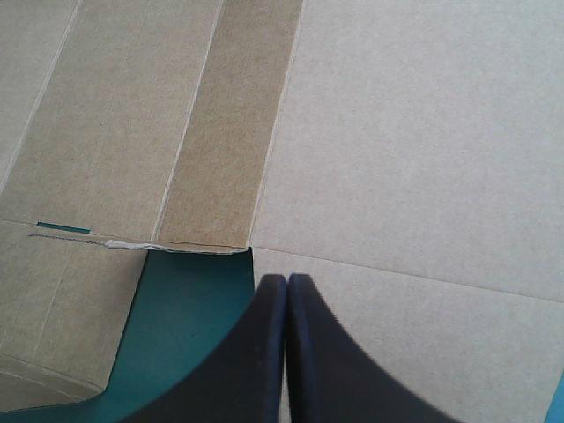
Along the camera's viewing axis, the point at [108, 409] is 0.284 m out.
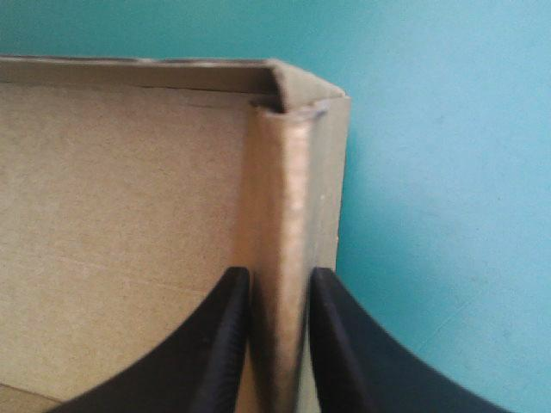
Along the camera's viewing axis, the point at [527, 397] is 0.192 m out.
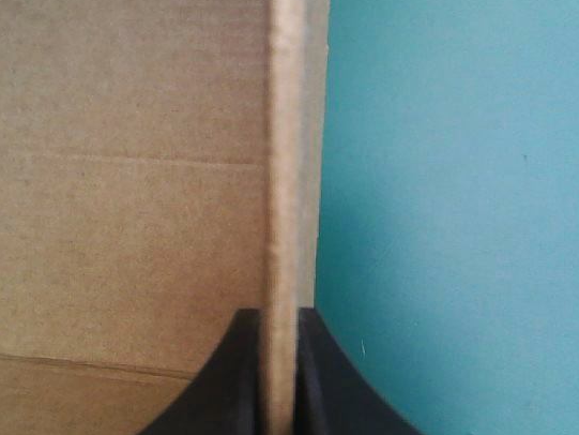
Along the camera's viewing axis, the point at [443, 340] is 0.328 m out.
